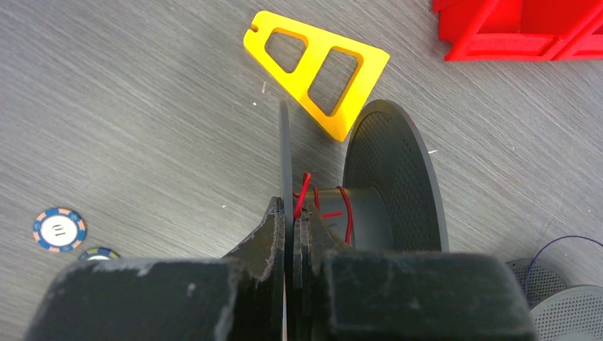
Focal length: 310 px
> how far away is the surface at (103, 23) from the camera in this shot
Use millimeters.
251
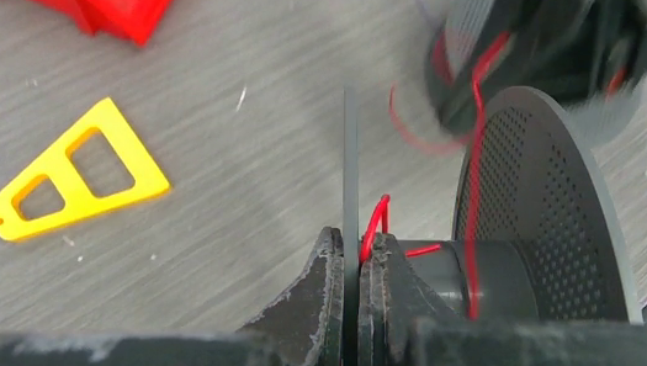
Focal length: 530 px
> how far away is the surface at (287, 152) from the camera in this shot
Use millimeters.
489
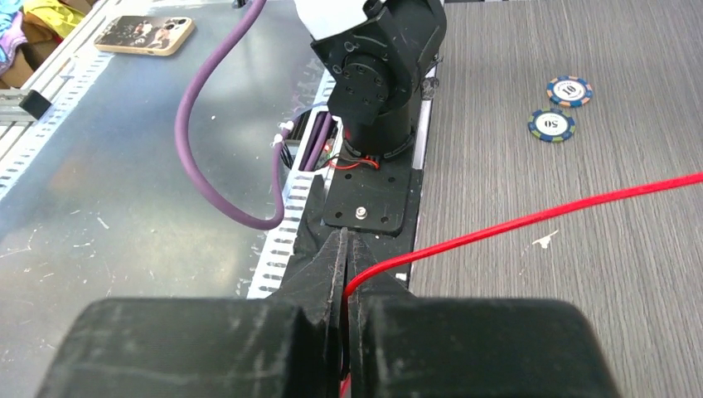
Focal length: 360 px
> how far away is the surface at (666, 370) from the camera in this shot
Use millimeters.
223
